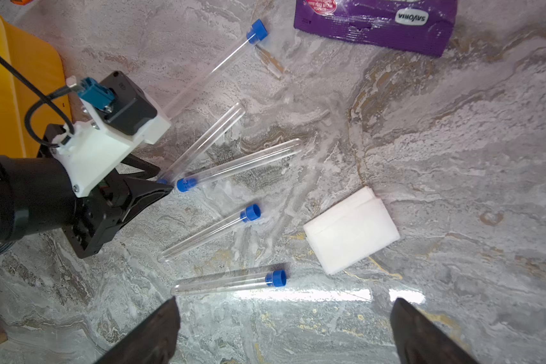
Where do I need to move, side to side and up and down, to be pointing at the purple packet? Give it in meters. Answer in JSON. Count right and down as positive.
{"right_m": 0.080, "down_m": -0.121}
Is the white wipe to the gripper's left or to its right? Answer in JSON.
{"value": "right"}
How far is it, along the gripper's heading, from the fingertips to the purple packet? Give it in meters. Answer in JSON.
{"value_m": 0.162}
